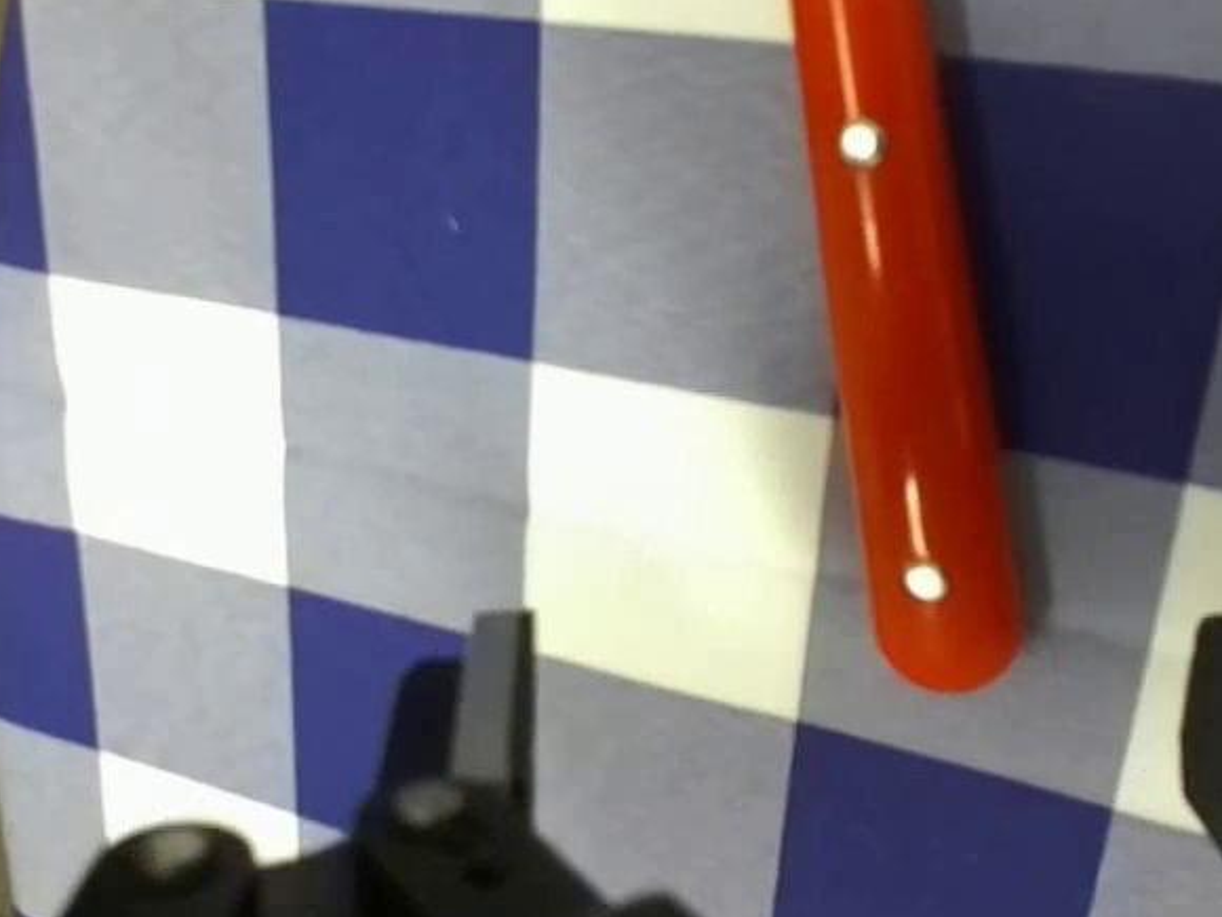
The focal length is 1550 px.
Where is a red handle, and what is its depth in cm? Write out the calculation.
Pixel: (911, 327)
Edge pixels: (831, 330), (972, 309)
Size in pixels = √((972 - 831)² + (330 - 309)²) = 143 px
Physical size ≈ 1.5 cm
Depth = focal length × physical size / size in pixels = 1550 × 1.5 / 143 = 16.3 cm
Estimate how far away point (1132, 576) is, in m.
0.18
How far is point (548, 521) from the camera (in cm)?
21.4
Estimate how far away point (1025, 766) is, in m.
0.20
